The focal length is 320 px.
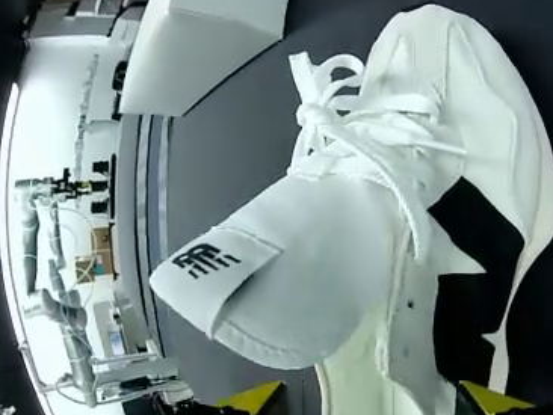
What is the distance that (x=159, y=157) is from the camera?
83.7 centimetres

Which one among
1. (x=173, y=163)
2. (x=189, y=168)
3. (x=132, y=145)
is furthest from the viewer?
(x=132, y=145)

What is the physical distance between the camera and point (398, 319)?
91 mm

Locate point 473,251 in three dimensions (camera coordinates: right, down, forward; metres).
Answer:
(0.078, 0.016, 0.108)

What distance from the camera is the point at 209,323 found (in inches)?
2.99

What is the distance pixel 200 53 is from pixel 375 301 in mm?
384

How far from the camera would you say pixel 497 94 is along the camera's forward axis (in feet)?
0.364

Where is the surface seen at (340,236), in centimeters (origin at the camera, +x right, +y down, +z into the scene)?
(2.0, 0.9, 9.7)

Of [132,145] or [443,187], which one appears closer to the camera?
[443,187]

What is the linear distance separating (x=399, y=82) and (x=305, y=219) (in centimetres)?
8.6

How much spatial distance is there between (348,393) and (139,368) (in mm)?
2027

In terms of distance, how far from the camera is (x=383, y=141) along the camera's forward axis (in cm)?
11.4

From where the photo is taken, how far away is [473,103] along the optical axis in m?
0.114

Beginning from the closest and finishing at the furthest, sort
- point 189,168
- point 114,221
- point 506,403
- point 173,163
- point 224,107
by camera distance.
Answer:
point 506,403 < point 224,107 < point 189,168 < point 173,163 < point 114,221

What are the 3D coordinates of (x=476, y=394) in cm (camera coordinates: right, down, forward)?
(6.0, 5.9, 7.2)

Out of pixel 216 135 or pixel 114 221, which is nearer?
pixel 216 135

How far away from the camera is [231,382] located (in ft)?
1.609

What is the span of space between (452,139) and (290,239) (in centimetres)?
7.9

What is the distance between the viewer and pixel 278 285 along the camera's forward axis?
0.278 ft

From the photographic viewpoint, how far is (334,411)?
0.145 meters

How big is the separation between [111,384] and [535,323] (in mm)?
2157

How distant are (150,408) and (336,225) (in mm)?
2323
